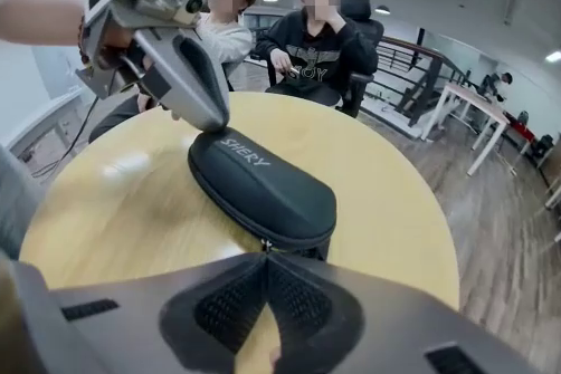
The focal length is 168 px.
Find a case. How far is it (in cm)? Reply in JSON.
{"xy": [262, 181], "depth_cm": 12.6}
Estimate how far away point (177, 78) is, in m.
0.106
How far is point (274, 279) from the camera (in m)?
0.095
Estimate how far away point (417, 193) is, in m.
0.175
